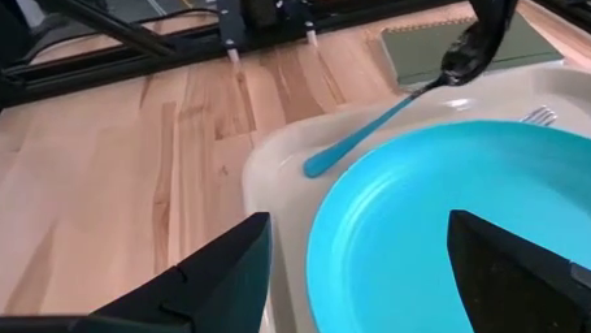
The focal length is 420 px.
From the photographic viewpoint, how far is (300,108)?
45.1 cm

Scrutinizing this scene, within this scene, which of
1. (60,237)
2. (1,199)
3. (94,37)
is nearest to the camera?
(60,237)

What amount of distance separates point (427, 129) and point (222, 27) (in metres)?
0.34

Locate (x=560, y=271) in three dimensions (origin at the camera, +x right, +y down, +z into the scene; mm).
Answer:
(45, 18, 69)

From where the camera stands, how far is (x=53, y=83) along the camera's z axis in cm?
55.6

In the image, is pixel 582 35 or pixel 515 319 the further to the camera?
pixel 582 35

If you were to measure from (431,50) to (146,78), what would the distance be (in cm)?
36.3

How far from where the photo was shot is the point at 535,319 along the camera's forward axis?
0.07m

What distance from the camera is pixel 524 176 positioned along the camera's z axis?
315 millimetres

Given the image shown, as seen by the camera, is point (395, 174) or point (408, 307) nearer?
point (408, 307)

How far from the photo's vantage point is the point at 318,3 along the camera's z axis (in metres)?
0.61

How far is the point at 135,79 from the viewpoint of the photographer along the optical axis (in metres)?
0.56

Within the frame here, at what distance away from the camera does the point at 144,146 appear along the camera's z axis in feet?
1.47

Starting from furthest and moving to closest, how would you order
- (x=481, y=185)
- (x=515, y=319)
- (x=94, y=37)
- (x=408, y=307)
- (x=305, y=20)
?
(x=94, y=37), (x=305, y=20), (x=481, y=185), (x=408, y=307), (x=515, y=319)

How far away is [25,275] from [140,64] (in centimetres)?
30.4

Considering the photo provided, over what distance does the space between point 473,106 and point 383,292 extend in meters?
0.23

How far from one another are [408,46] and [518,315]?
0.47 meters

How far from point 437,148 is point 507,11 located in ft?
0.38

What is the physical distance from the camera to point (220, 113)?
471 millimetres

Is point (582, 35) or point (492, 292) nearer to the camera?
point (492, 292)

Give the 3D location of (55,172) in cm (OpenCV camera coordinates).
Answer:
(-24.2, 0.6, 44.2)

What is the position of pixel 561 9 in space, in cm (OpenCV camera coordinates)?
(33.7, -19.8, 50.3)

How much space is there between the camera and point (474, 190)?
0.32m
